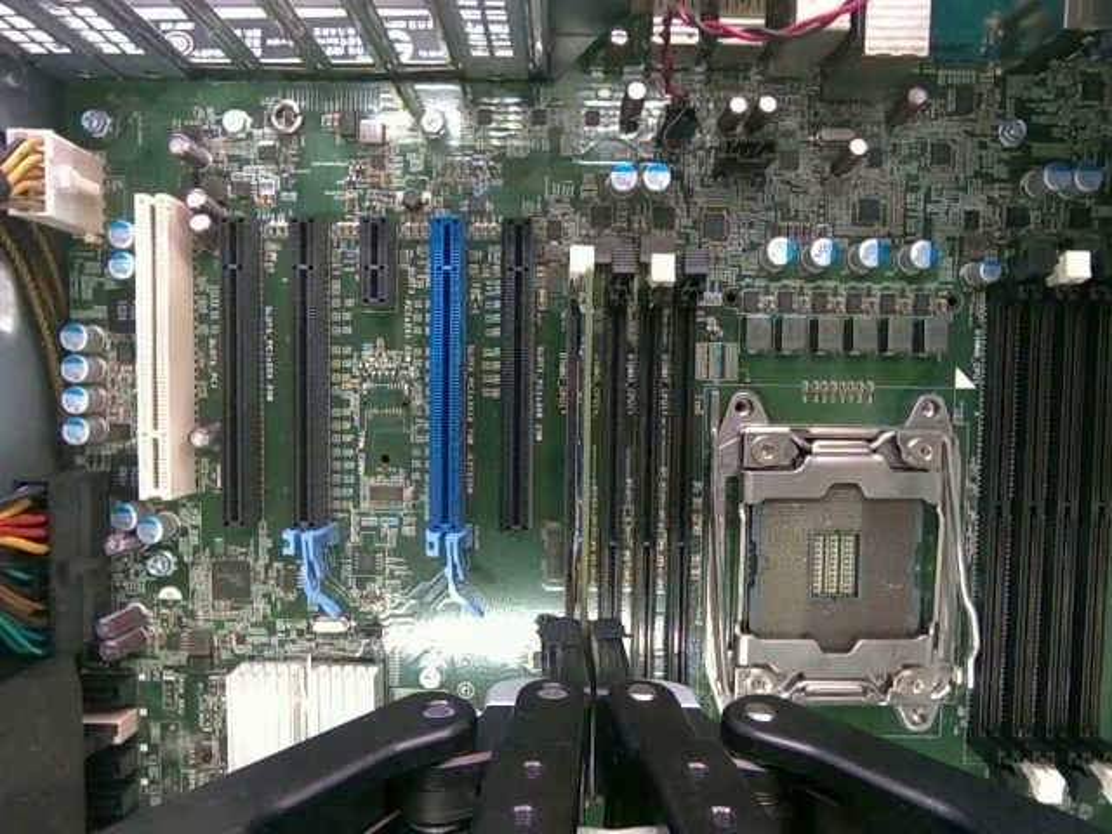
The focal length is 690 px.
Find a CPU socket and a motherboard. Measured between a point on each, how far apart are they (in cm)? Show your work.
CPU socket: at (840, 600), depth ≈ 20.4 cm
Motherboard: at (511, 360), depth ≈ 20.2 cm
Difference in the image plane ≈ 12.2 cm
Depth difference = 20.4 − 20.2 = 0.2 cm
Straight-line distance = √(difference in the image plane² + depth difference²) = √(12.2² + 0.2²) = 12.2 cm
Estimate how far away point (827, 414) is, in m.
0.205
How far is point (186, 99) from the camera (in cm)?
20.1
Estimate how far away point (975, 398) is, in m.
0.205
